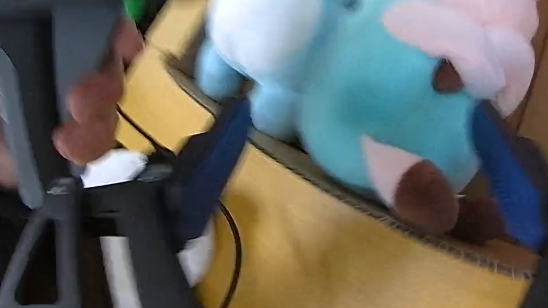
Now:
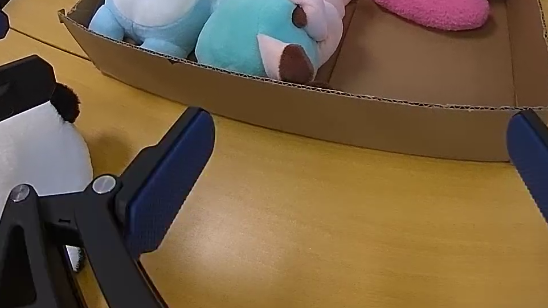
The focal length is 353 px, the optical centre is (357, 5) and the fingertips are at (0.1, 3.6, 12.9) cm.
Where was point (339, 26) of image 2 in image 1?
[527, 57]
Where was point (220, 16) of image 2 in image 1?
[324, 81]
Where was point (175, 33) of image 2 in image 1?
[293, 75]
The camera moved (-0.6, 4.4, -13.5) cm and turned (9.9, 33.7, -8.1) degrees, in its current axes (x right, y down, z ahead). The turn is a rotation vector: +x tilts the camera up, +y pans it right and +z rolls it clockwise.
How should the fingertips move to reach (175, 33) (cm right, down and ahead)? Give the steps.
Match in image 1: (293, 75)
Lens distortion: too large to triangulate
Estimated depth ≈ 29.5 cm
Right of the camera ≈ -16.8 cm
Down from the camera ≈ 2.6 cm
Offset = (right, down, depth) − fingertips = (-16.8, 2.6, 29.5) − (0.1, 3.6, 12.9) = (-16.9, -1.0, 16.6) cm
Is that point where the fingertips would close? no
